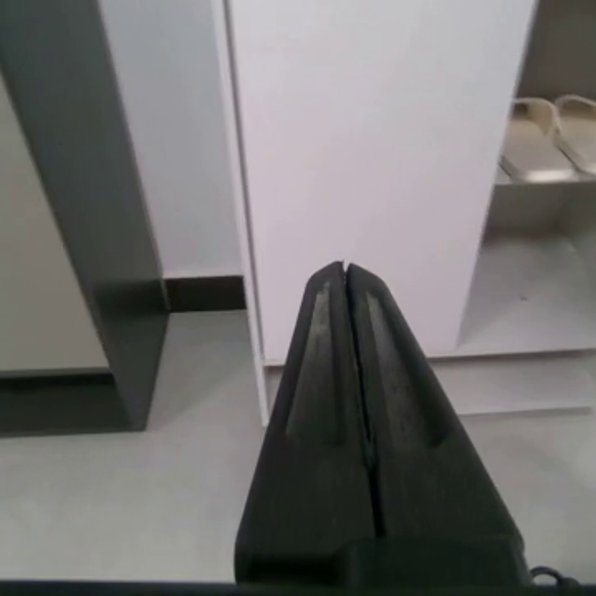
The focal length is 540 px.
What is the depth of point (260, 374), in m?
0.757
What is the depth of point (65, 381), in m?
0.871
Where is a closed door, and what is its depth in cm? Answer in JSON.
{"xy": [371, 149], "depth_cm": 55.2}
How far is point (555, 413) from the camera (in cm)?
86.1
